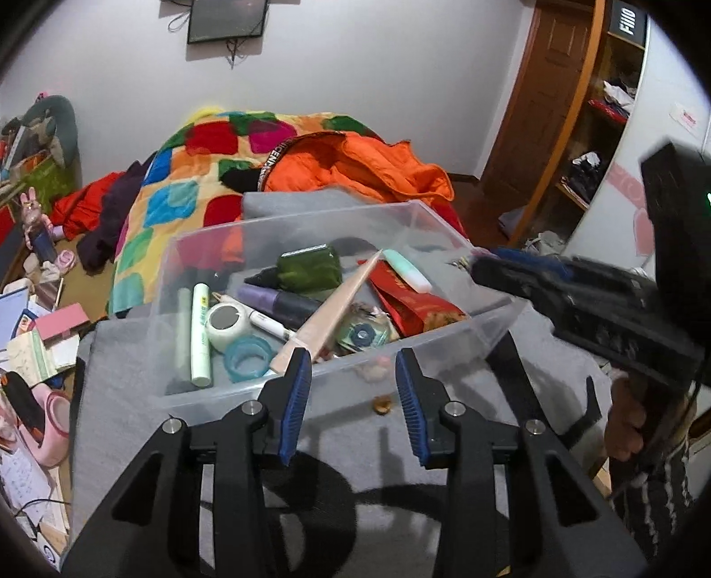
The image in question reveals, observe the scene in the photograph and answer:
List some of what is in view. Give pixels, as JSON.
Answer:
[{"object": "clear bin", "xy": [443, 330]}]

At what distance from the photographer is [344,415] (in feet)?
0.600

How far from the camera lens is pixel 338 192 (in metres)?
0.424

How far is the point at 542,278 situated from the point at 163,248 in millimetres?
519

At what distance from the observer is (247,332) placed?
0.676 feet

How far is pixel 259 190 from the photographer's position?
457 millimetres

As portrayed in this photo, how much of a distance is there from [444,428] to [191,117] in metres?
1.751

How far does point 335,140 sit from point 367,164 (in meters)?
0.083

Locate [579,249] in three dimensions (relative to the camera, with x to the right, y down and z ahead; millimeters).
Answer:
(1059, -185, 968)

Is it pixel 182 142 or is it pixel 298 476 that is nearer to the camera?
pixel 298 476

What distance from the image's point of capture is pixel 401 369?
0.104 m

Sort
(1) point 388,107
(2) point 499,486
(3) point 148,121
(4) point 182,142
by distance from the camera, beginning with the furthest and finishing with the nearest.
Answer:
(1) point 388,107 > (3) point 148,121 > (4) point 182,142 > (2) point 499,486

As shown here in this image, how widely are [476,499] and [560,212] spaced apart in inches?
69.49

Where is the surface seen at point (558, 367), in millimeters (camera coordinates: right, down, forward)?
(223, 87, 233)

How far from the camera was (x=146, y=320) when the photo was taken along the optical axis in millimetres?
209

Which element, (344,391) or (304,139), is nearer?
(344,391)

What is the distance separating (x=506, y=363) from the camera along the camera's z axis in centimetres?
22.9

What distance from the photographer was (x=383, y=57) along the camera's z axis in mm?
1250
